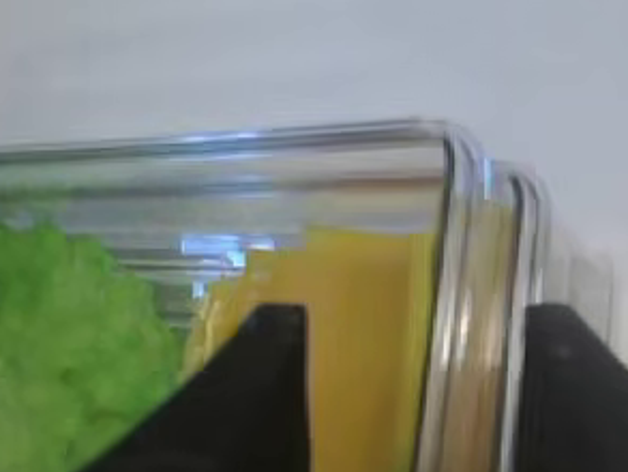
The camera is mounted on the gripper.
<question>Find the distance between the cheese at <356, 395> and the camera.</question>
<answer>About 18.8 centimeters.</answer>
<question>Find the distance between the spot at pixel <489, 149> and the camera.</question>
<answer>About 24.0 centimeters.</answer>
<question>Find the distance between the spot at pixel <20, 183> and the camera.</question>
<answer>About 25.6 centimeters.</answer>
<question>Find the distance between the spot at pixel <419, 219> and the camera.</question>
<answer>About 19.1 centimeters.</answer>
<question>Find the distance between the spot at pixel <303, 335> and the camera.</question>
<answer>About 11.3 centimeters.</answer>
